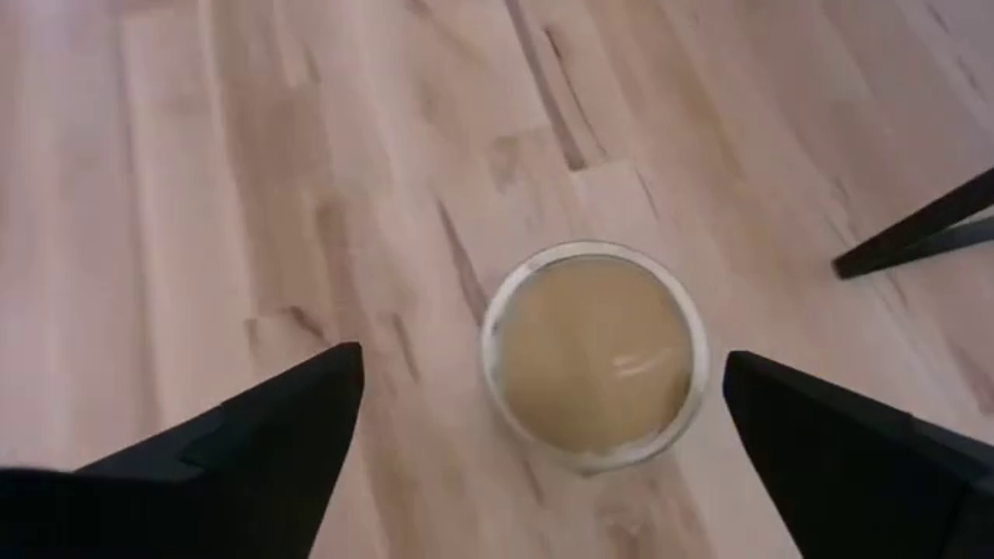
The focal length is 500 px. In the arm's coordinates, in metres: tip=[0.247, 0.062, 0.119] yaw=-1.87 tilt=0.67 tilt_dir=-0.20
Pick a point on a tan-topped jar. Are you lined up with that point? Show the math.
Tan-topped jar: pixel (595, 350)
Spot straight below the gripper: (545, 378)
Error right in the picture ≈ 0.012 m
Error up in the picture ≈ 0.007 m
Picture right, in the arm's axes = (cos(yaw), sin(yaw)) = (cos(-1.87), sin(-1.87)) = (-0.295, -0.956)
Picture up, in the arm's axes = (-sin(yaw), cos(yaw)) = (0.956, -0.295)
Move = error right * picture right + error up * picture up = 0.012 * (-0.295, -0.956) + 0.007 * (0.956, -0.295) = (0.003, -0.014) m
New position = tip + move = (0.247, 0.062) + (0.003, -0.014) = (0.250, 0.048) m
Distance to move = sqrt(0.003^2 + (-0.014)^2) = 0.014 m
Lined up (within 0.02 m)? 0.014 < 0.02, so yes
